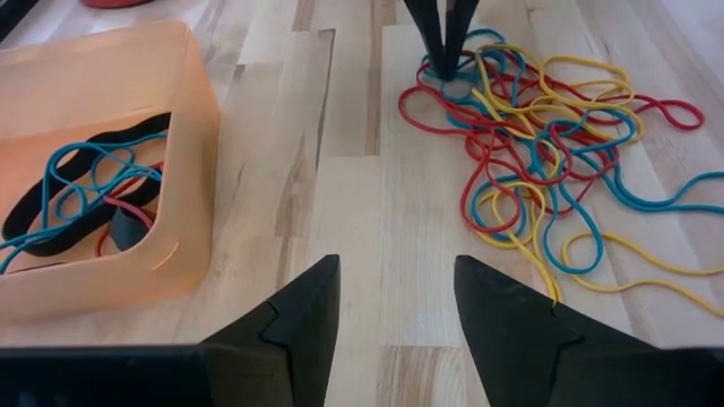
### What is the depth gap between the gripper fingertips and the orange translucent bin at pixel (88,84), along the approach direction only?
approx. 195 millimetres

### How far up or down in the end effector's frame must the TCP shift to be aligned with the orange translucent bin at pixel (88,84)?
up by 49 millimetres

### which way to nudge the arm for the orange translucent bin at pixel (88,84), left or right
left

